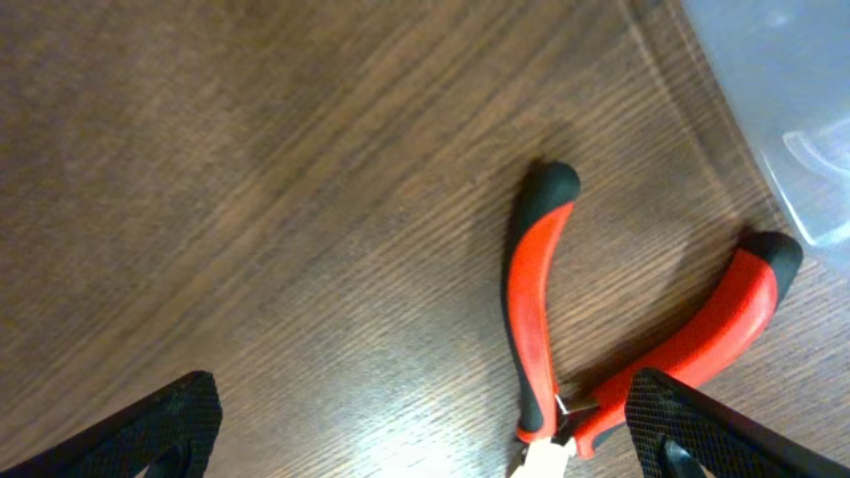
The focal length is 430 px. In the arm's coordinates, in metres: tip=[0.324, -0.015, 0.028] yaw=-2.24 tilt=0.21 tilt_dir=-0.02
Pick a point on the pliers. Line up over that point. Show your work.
Pliers: pixel (562, 430)
Where the gripper would land: (440, 314)
Error right in the image ≈ 0.039 m
Error up in the image ≈ -0.037 m
Image right, in the arm's axes = (cos(yaw), sin(yaw)) = (cos(-2.24), sin(-2.24)) = (-0.620, -0.784)
Image up, in the arm's axes = (-sin(yaw), cos(yaw)) = (0.784, -0.620)
Move = error right * image right + error up * image up = 0.039 * (-0.620, -0.784) + (-0.037) * (0.784, -0.620) = (-0.053, -0.008) m
New position = tip + move = (0.324, -0.015) + (-0.053, -0.008) = (0.271, -0.023) m
Length of the move = sqrt((-0.053)^2 + (-0.008)^2) = 0.054 m
Lined up before moving (within 0.02 m)? 0.054 >= 0.02, so no
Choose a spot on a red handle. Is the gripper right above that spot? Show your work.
Red handle: pixel (700, 351)
Where the gripper would land: (440, 314)
Error right in the image ≈ 0.072 m
Error up in the image ≈ -0.002 m
Image right, in the arm's axes = (cos(yaw), sin(yaw)) = (cos(-2.24), sin(-2.24)) = (-0.620, -0.784)
Image up, in the arm's axes = (-sin(yaw), cos(yaw)) = (0.784, -0.620)
Move = error right * image right + error up * image up = 0.072 * (-0.620, -0.784) + (-0.002) * (0.784, -0.620) = (-0.046, -0.055) m
New position = tip + move = (0.324, -0.015) + (-0.046, -0.055) = (0.278, -0.070) m
Length of the move = sqrt((-0.046)^2 + (-0.055)^2) = 0.072 m
Lined up (within 0.02 m)? 0.072 >= 0.02, so no
